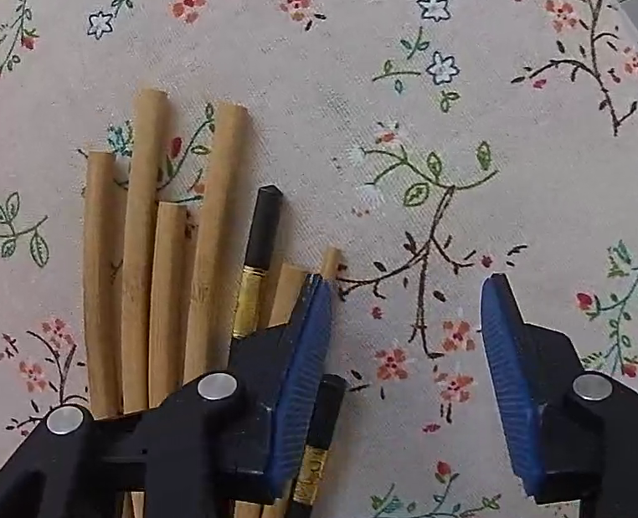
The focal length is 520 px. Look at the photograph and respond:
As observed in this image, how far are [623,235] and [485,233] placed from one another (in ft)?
0.145

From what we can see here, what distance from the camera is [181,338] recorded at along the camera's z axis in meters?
0.140

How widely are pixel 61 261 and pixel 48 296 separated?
0.49 inches

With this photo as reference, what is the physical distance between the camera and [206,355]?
13.7 cm

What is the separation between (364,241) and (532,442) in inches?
3.09

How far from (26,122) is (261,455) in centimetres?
12.5

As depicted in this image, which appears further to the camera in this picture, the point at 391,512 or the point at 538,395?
the point at 391,512

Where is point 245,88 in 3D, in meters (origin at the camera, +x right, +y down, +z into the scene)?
(-0.021, -0.046, 0.135)

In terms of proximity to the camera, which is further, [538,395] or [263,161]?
[263,161]

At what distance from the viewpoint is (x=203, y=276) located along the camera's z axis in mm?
135

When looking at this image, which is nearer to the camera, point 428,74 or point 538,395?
point 538,395

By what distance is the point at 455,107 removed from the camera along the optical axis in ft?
0.437

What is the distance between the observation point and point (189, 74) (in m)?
0.135

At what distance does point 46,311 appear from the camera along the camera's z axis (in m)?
0.144

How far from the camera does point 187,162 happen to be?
13.8 centimetres

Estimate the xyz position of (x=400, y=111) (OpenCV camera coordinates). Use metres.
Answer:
(0.022, -0.040, 0.134)

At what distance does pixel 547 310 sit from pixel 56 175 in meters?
0.149

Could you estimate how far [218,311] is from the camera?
0.456 ft

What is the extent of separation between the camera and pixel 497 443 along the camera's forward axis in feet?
0.468

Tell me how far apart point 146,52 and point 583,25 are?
0.429 feet

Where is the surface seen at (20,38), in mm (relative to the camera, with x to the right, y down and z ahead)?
(-101, -64, 137)
